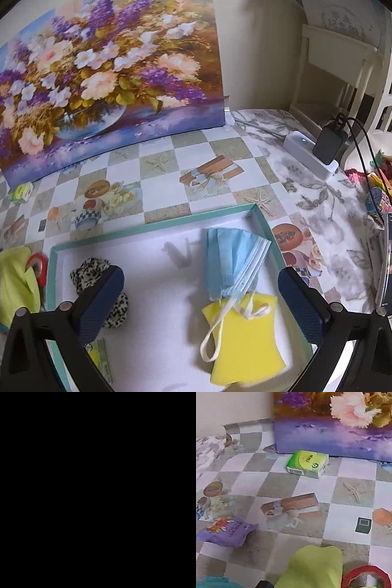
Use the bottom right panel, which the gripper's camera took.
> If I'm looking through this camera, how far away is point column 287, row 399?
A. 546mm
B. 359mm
B. 359mm
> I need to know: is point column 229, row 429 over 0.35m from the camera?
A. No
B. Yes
B. Yes
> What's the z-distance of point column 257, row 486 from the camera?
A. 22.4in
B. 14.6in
B. 14.6in
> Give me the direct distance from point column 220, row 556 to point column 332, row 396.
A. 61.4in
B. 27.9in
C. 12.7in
C. 12.7in
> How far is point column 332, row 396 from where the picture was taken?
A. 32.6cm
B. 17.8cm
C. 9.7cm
A. 32.6cm
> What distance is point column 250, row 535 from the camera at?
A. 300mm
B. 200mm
A. 300mm
